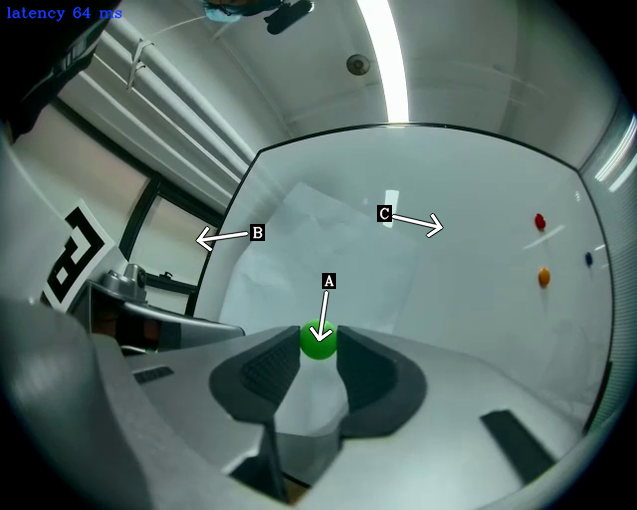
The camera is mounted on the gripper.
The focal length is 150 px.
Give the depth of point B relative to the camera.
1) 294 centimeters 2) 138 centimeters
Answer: 2
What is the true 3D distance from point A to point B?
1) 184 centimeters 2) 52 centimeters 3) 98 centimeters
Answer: 1
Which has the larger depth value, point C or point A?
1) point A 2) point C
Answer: 2
